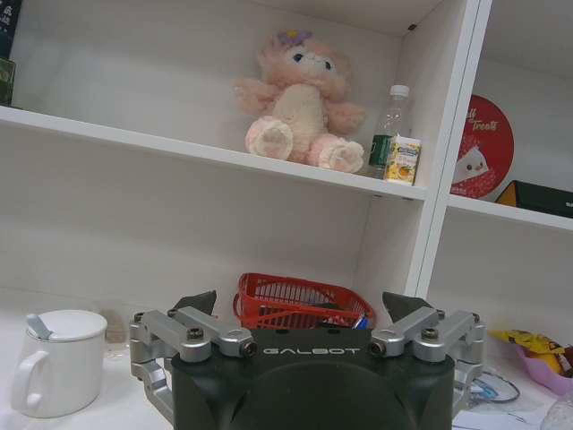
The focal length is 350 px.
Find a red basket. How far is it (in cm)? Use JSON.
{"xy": [269, 302], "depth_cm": 58.4}
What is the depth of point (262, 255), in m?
0.764
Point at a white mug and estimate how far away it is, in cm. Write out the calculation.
Position in the image: (58, 371)
Edges: (20, 360), (102, 367)
Size in the image = √((102 - 20)² + (367 - 360)²) = 82 px
True size ≈ 9.2 cm
Depth = focal length · true size / size in the image = 350 · 9.2 / 82 = 39.3 cm
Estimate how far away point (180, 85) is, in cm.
71.3
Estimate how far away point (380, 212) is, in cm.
70.3
